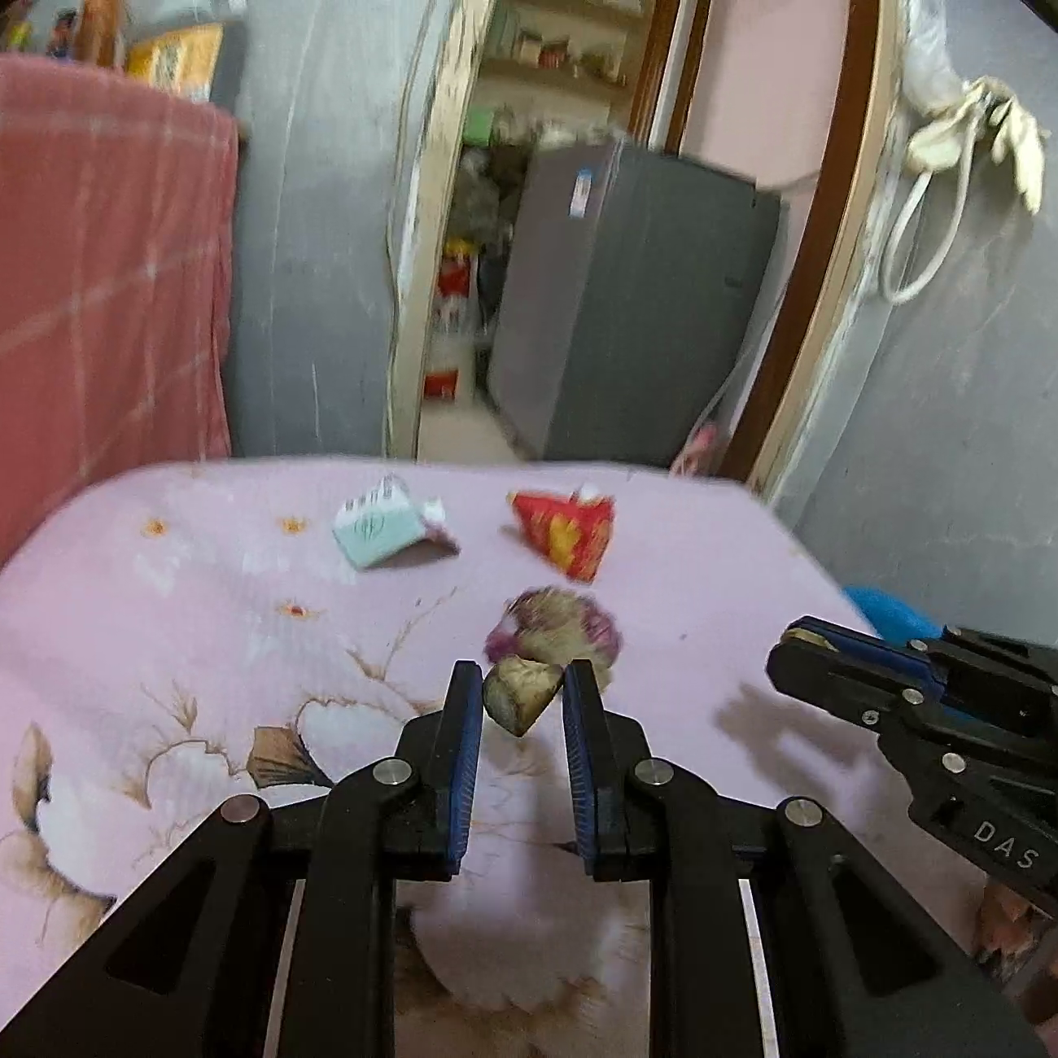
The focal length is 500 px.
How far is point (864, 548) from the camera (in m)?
0.801
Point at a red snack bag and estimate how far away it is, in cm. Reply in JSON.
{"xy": [570, 531], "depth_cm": 21.2}
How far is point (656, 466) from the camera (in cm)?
130.2
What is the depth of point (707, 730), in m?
0.160
